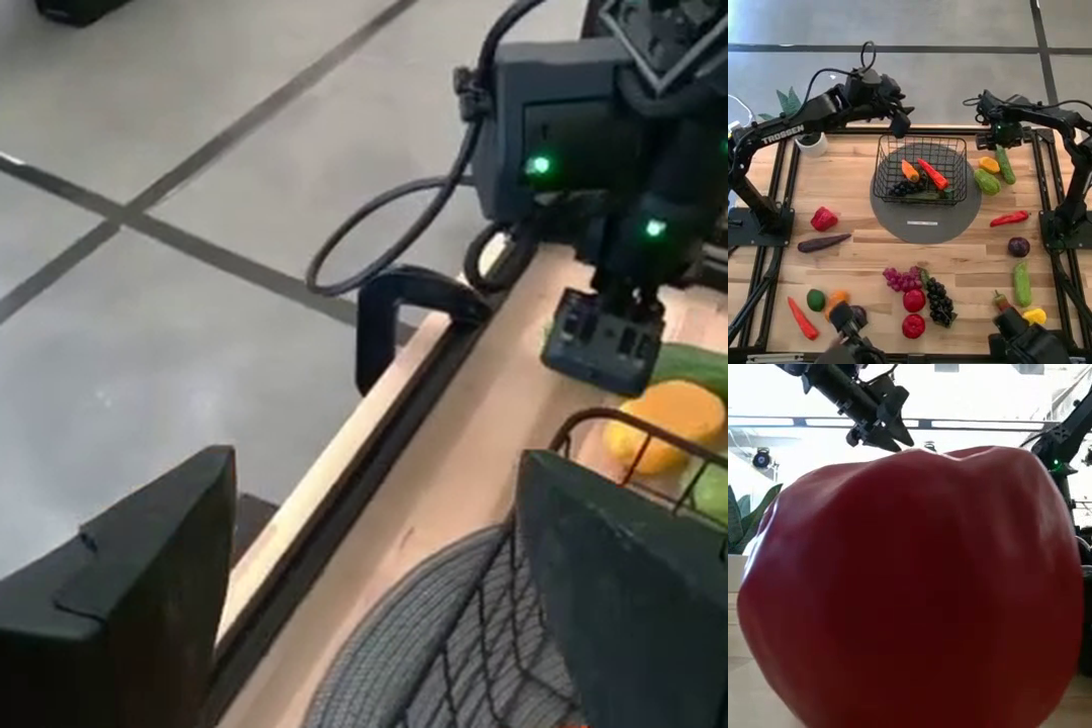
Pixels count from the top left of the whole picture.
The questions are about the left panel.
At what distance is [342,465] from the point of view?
0.436 m

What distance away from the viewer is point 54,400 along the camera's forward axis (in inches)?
61.05

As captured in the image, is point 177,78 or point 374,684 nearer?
point 374,684

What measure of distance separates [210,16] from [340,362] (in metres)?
2.047

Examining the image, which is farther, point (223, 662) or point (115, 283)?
point (115, 283)

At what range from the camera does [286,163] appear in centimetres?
219.5

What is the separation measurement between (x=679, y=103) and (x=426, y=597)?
27.3cm

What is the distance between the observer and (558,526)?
0.093 metres

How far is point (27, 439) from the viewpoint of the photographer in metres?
1.476

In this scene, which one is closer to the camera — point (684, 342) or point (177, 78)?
point (684, 342)

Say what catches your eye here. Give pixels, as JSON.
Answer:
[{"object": "yellow-orange fruit", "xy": [668, 424]}]

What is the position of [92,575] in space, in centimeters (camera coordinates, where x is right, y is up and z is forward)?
(-2.5, -2.0, 6.4)

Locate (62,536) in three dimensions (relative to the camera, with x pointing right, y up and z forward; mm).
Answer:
(-585, -334, 1319)

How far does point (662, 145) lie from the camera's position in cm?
31.6

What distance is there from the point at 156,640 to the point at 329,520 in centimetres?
35.8

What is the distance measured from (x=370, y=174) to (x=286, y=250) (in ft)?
1.419

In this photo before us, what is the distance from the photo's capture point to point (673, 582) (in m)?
0.070

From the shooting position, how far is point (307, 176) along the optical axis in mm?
2149
